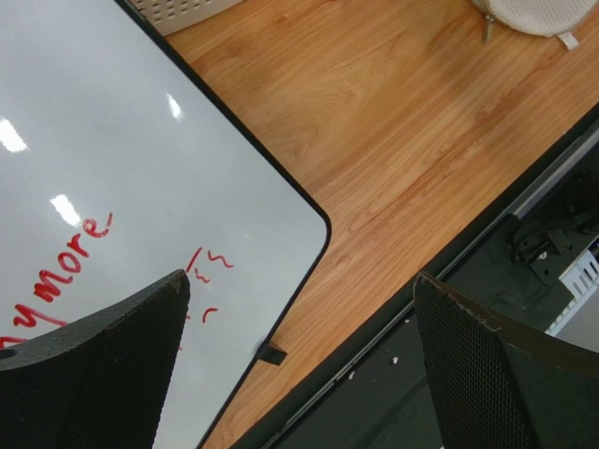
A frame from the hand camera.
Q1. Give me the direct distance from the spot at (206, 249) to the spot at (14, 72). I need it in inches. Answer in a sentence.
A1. The vector from the spot at (206, 249) to the spot at (14, 72) has a length of 5.3 inches.

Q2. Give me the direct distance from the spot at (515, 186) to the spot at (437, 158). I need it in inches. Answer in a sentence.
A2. The vector from the spot at (515, 186) to the spot at (437, 158) has a length of 3.8 inches.

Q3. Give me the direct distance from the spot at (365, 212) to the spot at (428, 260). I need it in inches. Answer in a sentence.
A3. The vector from the spot at (365, 212) to the spot at (428, 260) has a length of 3.2 inches.

